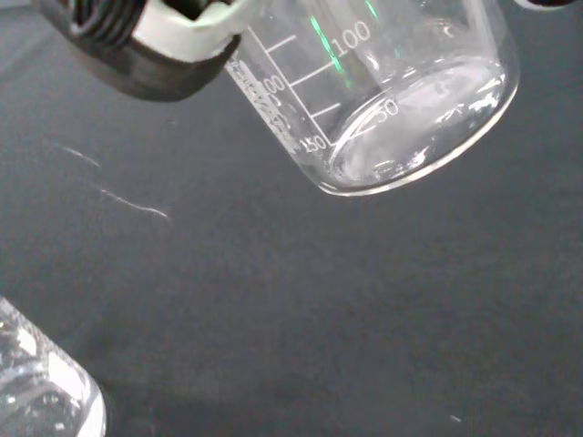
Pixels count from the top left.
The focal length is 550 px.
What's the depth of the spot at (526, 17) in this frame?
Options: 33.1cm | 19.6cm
33.1cm
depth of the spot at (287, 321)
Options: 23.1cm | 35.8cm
23.1cm
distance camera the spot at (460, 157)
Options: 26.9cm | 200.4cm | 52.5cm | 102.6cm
26.9cm
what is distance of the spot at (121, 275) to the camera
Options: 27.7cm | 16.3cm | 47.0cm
27.7cm
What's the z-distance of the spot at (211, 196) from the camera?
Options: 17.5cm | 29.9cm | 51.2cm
29.9cm
